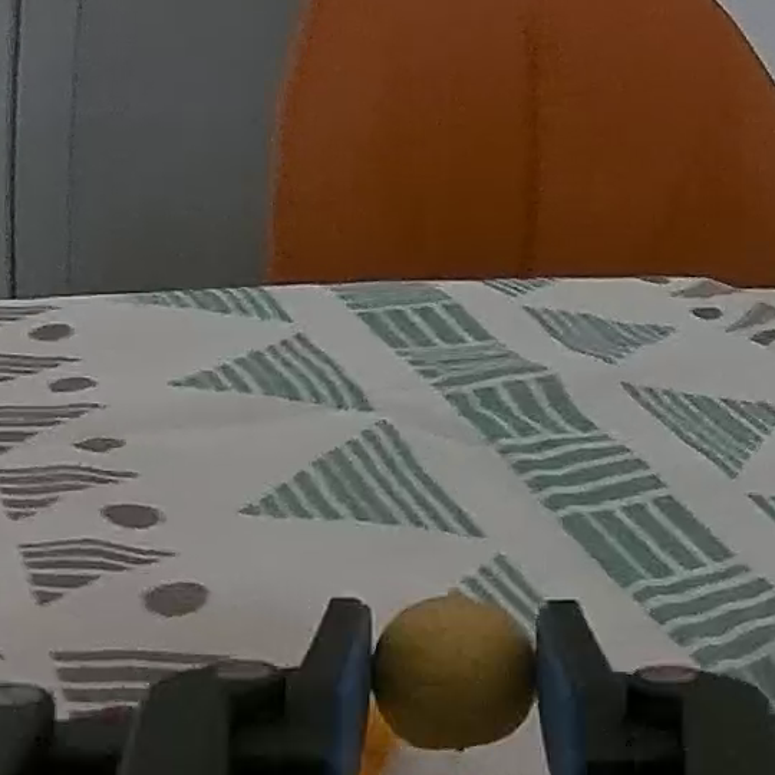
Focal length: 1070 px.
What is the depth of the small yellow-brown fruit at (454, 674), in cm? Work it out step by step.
Real size ~ 2.0 cm
Opposite edges: (454, 594), (454, 748)
Size in the image = 748 - 594 = 154 px
Distance = focal length * real size / size in the image = 1070 * 2.0 / 154 = 13.9 cm
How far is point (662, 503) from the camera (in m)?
0.392
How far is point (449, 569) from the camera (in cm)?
33.5
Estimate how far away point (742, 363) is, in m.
0.516
